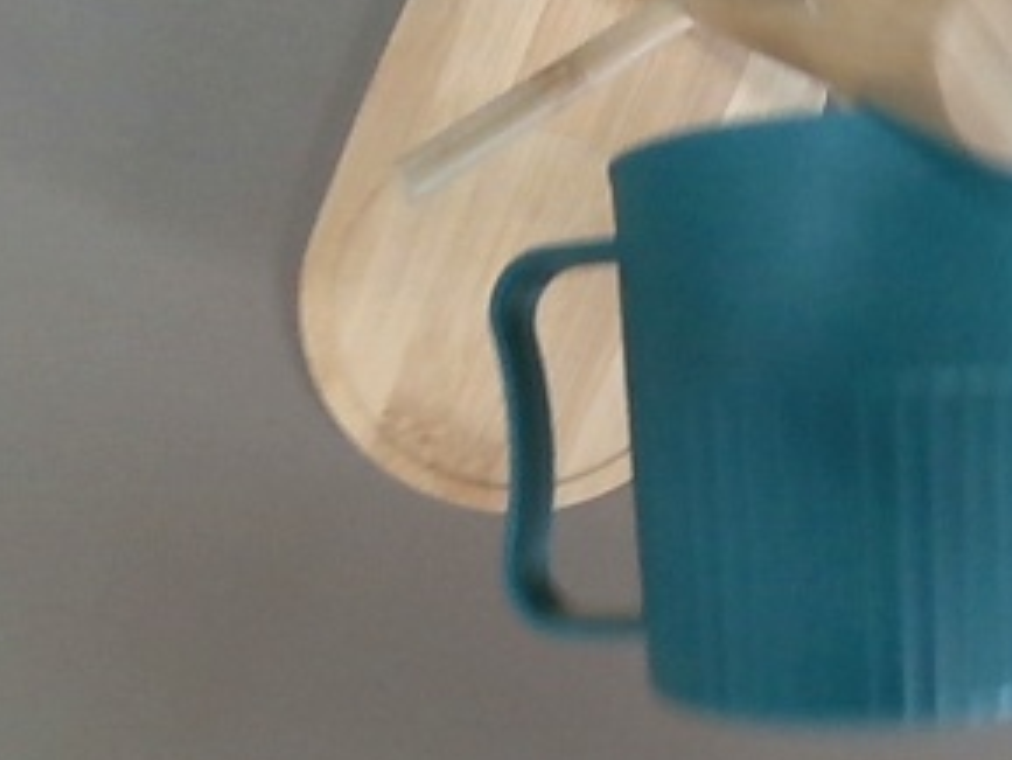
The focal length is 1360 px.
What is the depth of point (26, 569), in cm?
45.0
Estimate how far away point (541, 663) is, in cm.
50.0
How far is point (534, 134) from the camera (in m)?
0.417
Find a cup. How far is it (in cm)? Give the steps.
Location: (845, 288)
Opposite edges: (774, 122), (786, 724)
Span in pixels = √((786 - 774)² + (724 - 122)²) = 602 px
True span ≈ 8.3 cm
Depth = focal length × true span / span in pixels = 1360 × 8.3 / 602 = 18.8 cm
